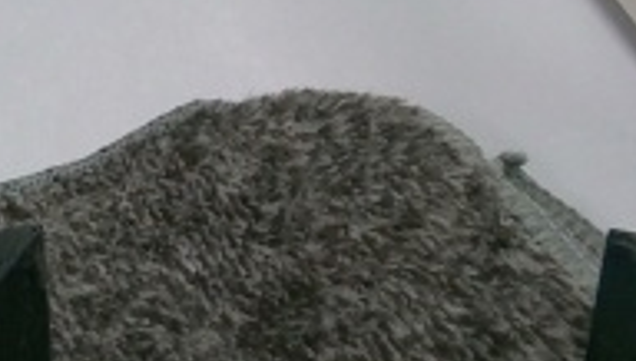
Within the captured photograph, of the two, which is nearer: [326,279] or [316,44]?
[326,279]

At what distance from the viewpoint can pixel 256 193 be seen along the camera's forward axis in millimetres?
154

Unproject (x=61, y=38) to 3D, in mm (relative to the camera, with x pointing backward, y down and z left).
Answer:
(-213, -43, 78)

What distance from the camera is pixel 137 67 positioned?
0.207 metres

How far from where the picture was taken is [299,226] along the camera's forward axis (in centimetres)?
14.9

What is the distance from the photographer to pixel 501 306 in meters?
0.138

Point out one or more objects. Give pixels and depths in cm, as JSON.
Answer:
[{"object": "cloth", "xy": [293, 326], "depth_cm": 13.6}]

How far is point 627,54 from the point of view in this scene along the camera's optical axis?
0.216 m

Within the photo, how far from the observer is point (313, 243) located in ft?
0.481

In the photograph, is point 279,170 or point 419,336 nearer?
point 419,336

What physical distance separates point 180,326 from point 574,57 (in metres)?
0.142

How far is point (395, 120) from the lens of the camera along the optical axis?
0.165 m

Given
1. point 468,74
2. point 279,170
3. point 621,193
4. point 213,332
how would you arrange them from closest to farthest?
point 213,332
point 279,170
point 621,193
point 468,74

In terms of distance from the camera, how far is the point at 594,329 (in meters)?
0.098

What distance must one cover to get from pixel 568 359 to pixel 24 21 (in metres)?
0.180

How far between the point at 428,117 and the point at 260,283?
5.5 centimetres

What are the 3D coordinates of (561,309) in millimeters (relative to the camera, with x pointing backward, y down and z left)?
(-137, 24, -45)
